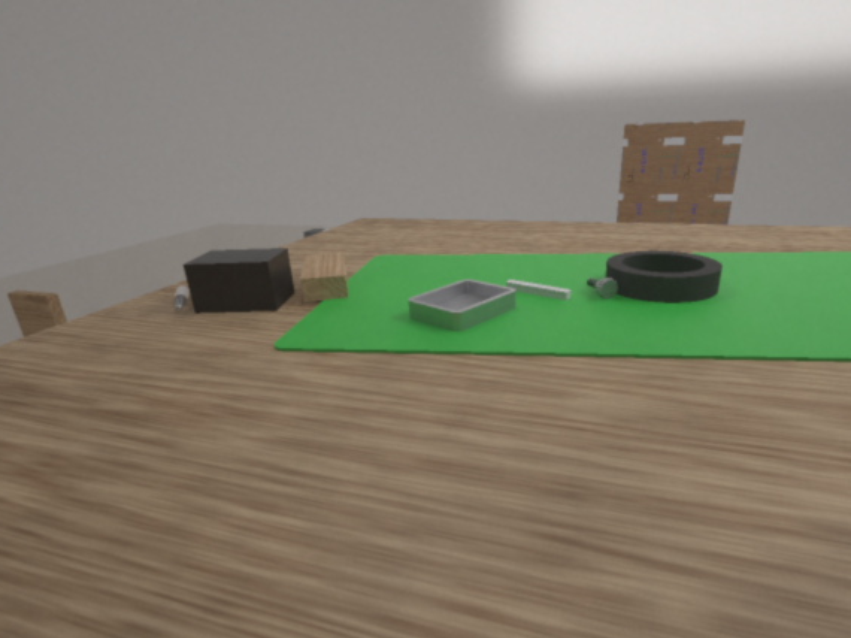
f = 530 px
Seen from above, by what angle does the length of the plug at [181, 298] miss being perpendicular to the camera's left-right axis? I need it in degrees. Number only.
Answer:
17
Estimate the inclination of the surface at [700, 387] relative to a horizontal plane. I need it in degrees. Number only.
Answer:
0
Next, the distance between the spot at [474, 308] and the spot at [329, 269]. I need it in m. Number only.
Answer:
0.187
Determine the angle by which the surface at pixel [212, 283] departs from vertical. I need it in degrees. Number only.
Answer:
0
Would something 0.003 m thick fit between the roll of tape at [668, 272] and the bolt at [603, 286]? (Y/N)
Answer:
Y
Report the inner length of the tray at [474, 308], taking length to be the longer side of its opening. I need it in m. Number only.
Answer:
0.073
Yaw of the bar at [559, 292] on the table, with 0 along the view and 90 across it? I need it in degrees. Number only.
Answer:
47
